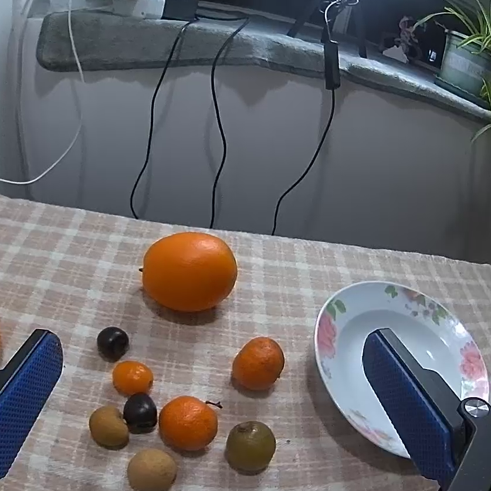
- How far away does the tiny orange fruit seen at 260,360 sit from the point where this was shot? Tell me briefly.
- About 9.2 inches from the camera.
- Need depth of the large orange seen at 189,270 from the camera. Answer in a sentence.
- The large orange seen at 189,270 sits about 10.5 inches away.
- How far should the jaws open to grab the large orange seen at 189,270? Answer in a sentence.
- I'd put it at 2.9 inches.
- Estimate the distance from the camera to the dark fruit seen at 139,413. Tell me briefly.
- Depth: 7.9 inches.
